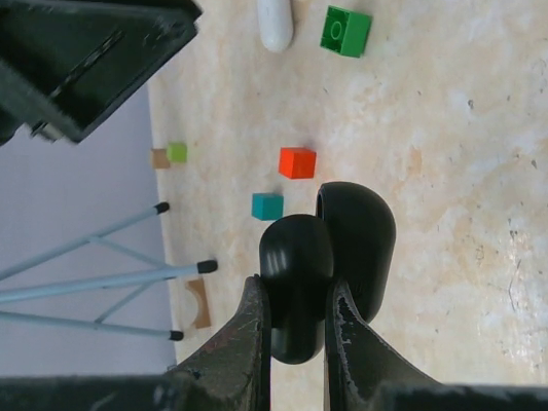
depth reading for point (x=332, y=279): 13.0 centimetres
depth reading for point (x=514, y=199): 24.3 centimetres
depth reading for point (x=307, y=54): 41.9 centimetres
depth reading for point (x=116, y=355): 88.2 centimetres
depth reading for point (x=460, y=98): 27.3 centimetres
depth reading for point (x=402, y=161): 32.0 centimetres
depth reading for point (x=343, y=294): 12.0 centimetres
